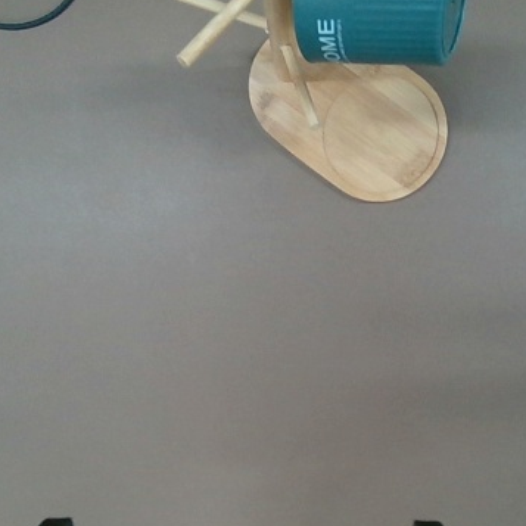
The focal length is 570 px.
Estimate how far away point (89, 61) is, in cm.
60.2
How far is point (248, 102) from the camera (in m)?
0.602
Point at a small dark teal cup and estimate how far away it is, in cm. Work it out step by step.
Position in the image: (394, 22)
Endpoints: (295, 22), (461, 22)
Size in the image = 461 - 295 = 166 px
Actual size ≈ 11.3 cm
Depth = focal length * actual size / size in the image = 570 * 11.3 / 166 = 38.8 cm
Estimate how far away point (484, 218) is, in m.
0.610
